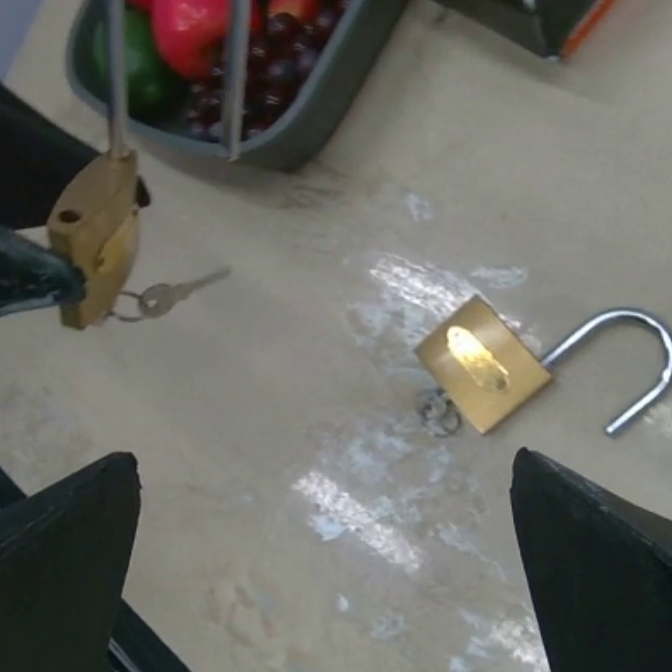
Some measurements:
How far left or right of the fingertips is the brass padlock at <483, 367>? Answer: Right by 0.088 m.
How far forward, along the gripper's axis, is the fruit tray at <355, 21> from the tips of the jaws? Answer: Roughly 0.344 m.
What lateral offset separates the fruit tray at <355, 21> from the gripper's fingertips? Answer: Right by 0.017 m.
Along the line the hand is pointing, how far ahead of the fingertips does the brass padlock at <483, 367> lie? Answer: Roughly 0.167 m.
